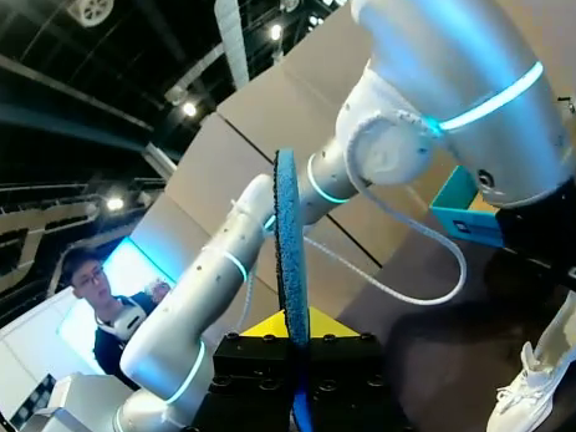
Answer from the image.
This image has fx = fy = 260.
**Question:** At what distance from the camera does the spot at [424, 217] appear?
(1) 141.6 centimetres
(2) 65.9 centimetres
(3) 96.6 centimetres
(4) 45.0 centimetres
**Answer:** 3

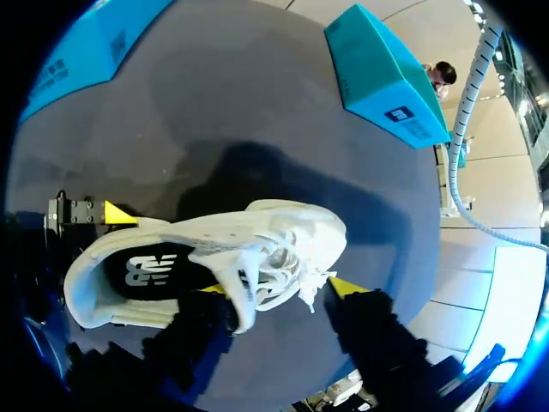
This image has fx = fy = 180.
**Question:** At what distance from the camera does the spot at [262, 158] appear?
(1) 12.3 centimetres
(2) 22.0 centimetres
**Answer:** 2

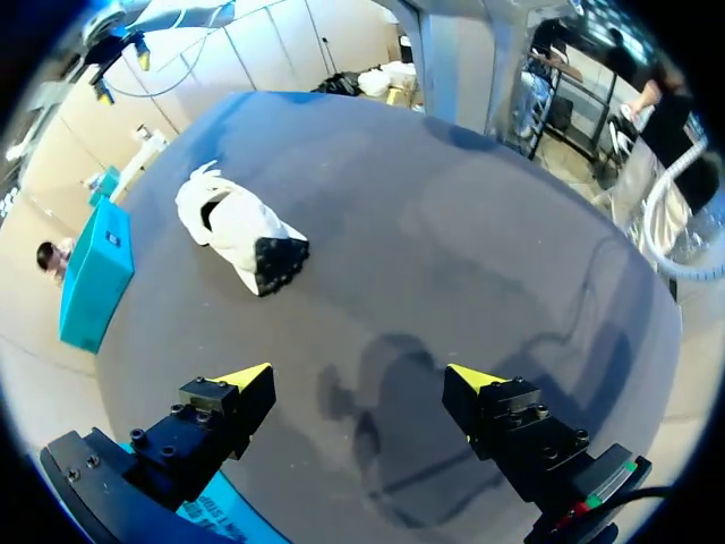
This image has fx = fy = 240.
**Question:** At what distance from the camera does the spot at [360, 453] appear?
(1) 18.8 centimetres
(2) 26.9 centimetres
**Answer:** 1

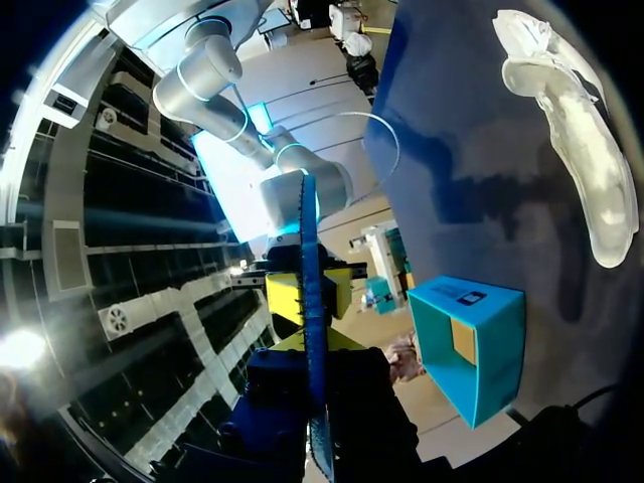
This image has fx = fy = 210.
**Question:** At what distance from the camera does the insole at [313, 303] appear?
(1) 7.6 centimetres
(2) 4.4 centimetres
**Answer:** 1

